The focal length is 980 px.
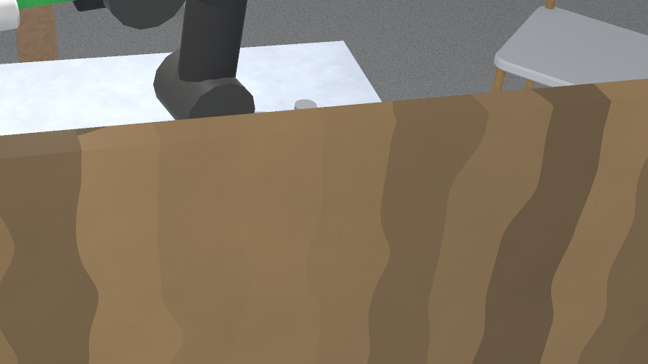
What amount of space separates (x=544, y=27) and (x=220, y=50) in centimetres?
169.9

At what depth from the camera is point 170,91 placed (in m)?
1.36

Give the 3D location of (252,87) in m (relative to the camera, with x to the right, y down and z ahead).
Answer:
(-0.118, -0.158, 1.634)

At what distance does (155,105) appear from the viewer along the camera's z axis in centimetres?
156.2

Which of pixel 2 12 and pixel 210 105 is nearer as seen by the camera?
pixel 2 12

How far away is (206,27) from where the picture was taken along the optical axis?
1.29m

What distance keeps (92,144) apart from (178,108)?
855 millimetres

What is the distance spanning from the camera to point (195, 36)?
1299 millimetres

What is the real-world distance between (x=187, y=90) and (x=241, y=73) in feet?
1.12

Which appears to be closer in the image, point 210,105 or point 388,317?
point 388,317

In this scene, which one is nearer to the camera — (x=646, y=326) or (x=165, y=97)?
(x=646, y=326)

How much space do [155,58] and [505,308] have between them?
3.717 feet

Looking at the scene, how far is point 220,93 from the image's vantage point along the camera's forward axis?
1.33 m

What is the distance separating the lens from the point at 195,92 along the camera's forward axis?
1.32 metres

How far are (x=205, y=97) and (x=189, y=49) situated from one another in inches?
2.68

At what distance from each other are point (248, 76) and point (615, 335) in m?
1.04

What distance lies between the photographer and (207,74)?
4.344 ft

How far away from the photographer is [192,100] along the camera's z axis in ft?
4.33

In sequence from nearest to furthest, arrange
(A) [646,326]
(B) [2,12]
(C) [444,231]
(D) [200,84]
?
(C) [444,231]
(A) [646,326]
(B) [2,12]
(D) [200,84]

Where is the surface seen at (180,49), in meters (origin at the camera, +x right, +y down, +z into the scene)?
(-0.196, -0.181, 1.342)

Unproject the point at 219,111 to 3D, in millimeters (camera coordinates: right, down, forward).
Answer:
(-143, -96, 1343)

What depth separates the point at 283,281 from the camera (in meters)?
0.59

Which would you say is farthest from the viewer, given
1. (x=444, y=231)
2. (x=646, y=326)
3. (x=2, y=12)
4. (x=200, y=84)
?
(x=200, y=84)
